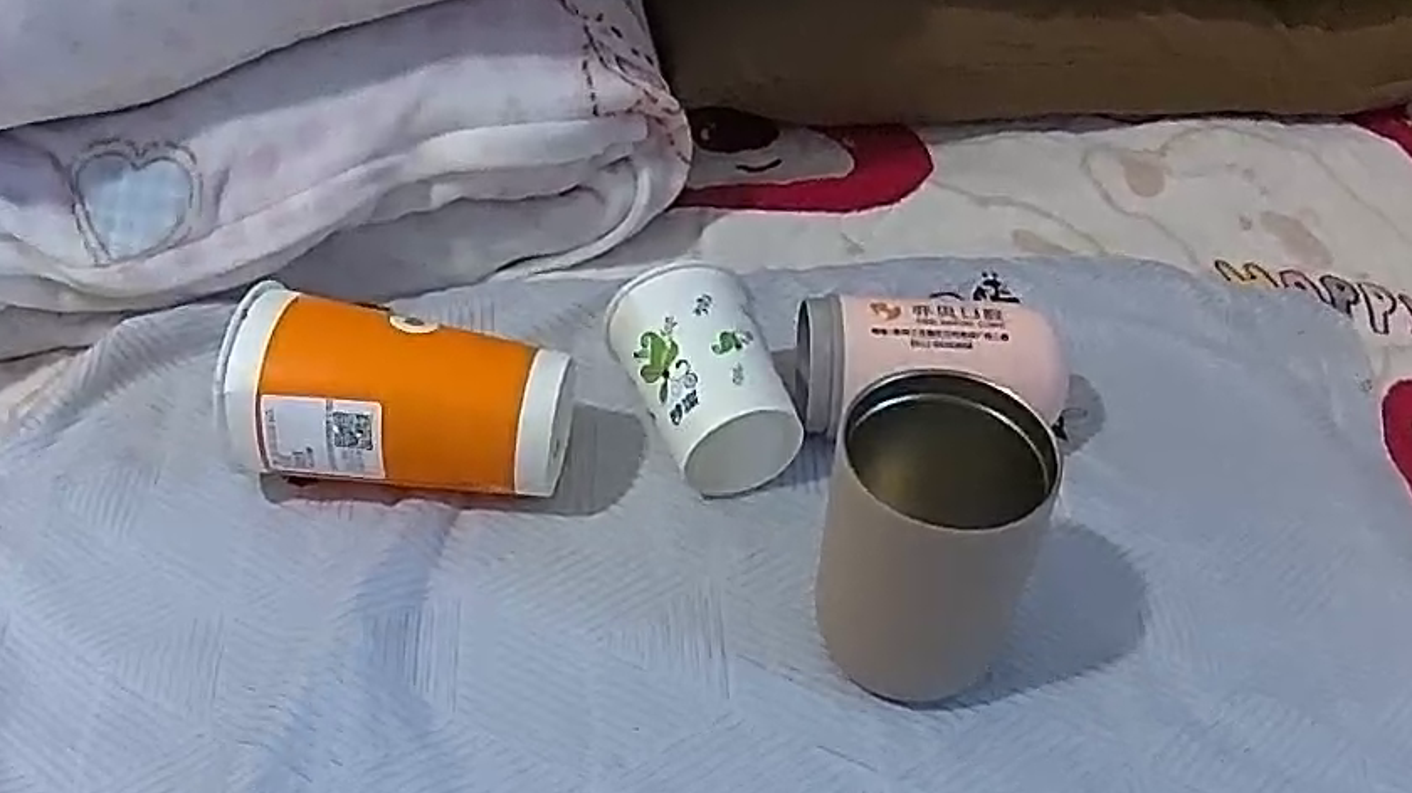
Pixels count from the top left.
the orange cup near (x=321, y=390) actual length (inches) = 6
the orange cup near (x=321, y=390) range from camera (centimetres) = 49
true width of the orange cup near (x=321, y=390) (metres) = 0.07
